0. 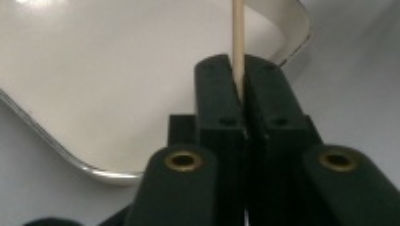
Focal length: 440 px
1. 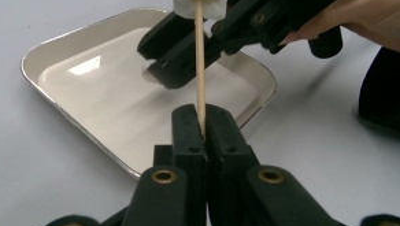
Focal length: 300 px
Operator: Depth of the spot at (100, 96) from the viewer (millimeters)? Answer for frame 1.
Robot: 208
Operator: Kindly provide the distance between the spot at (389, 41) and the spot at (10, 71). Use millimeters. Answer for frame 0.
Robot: 207
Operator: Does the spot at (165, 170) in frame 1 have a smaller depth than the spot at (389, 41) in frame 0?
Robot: yes
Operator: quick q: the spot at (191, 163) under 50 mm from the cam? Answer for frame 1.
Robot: no
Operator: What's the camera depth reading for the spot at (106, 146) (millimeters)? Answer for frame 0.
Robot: 175
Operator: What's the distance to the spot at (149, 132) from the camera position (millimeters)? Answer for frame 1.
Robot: 196
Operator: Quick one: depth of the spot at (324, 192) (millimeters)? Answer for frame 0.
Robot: 65
